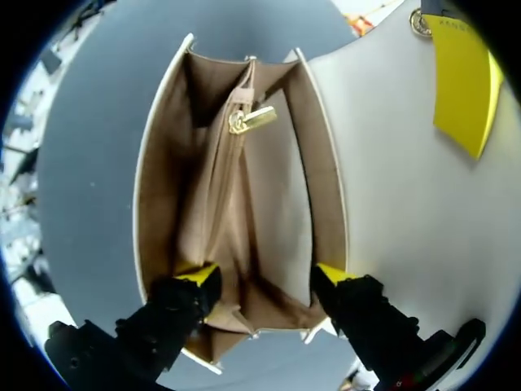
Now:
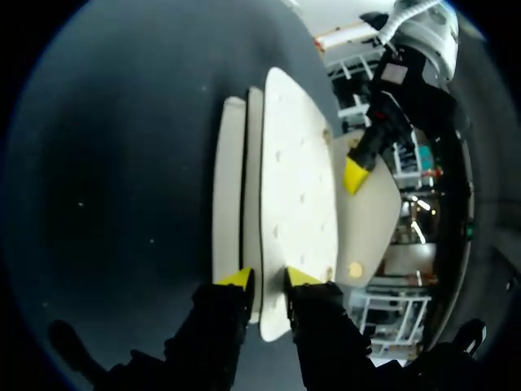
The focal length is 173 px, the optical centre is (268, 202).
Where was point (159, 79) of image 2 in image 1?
[137, 96]
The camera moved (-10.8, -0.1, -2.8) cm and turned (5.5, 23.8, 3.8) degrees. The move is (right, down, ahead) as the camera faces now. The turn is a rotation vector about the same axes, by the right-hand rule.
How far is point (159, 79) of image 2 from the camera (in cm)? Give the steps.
Match in image 1: (137, 96)
Lens distortion: too large to triangulate
Depth ≈ 9.1 cm
